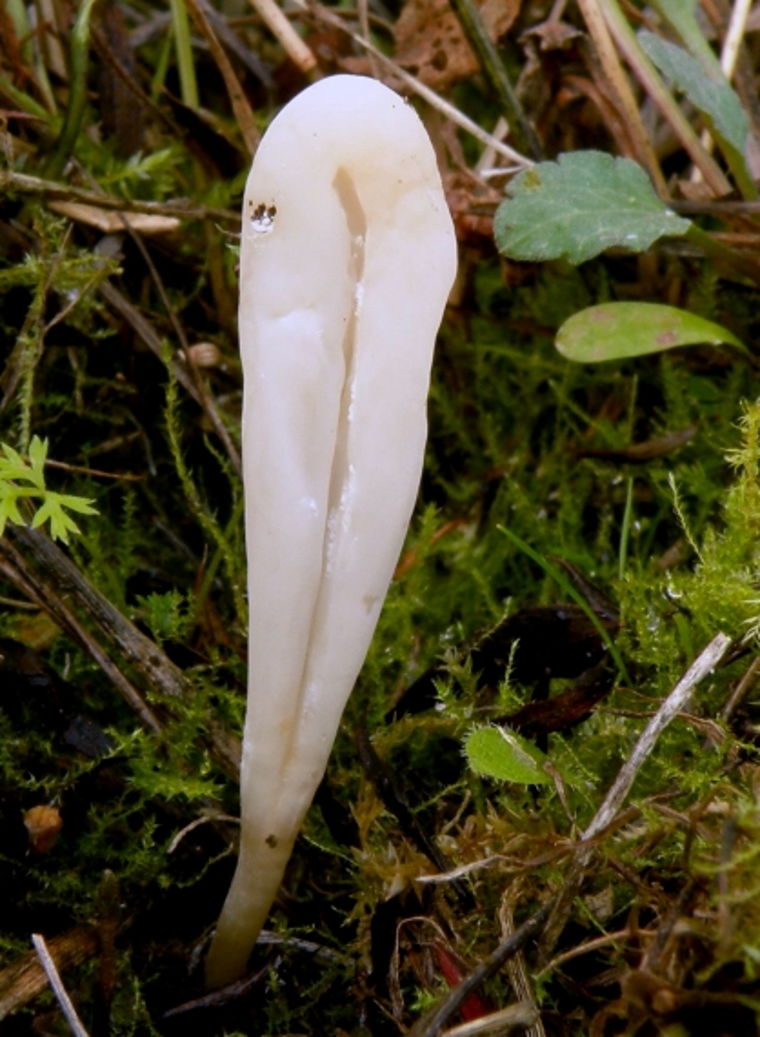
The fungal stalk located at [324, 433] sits 10.7cm from the camera.
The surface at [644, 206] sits 14.2cm from the camera.
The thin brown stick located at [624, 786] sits 11.0cm from the camera.
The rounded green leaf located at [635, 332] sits 14.3cm from the camera.
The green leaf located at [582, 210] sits 14.0cm from the camera.
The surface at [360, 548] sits 10.9cm from the camera.
